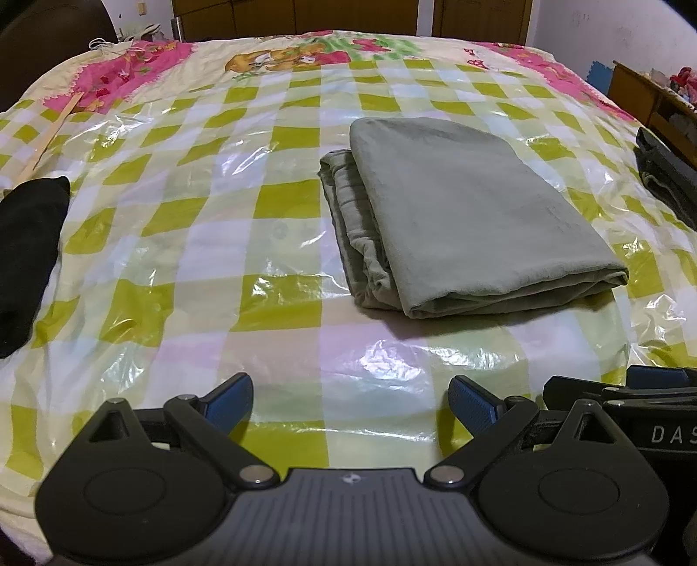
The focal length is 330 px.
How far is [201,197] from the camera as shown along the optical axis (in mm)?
278

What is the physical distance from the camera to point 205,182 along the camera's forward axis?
0.950 ft

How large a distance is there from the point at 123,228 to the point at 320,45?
0.756m

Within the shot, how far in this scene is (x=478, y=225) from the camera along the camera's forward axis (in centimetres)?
20.9

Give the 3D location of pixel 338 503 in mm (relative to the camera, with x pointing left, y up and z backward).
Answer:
(2, -38, -52)

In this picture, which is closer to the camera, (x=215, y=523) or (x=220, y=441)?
(x=215, y=523)

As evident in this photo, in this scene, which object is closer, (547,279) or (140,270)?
(547,279)

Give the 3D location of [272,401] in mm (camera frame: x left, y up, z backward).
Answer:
(39, -51, -156)

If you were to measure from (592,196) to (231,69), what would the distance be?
79.6cm

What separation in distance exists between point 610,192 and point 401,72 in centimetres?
41.7

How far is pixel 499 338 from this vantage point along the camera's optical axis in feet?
0.563

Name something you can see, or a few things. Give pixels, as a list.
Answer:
- black garment [26,252]
- wooden stick [47,135]

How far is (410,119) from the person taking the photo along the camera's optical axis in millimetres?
270

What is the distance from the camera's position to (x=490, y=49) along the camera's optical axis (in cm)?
79.1

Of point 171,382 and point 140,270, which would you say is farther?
point 140,270

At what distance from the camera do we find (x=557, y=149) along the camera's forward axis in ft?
1.106

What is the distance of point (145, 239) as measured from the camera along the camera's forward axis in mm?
246

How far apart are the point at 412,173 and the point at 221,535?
247mm
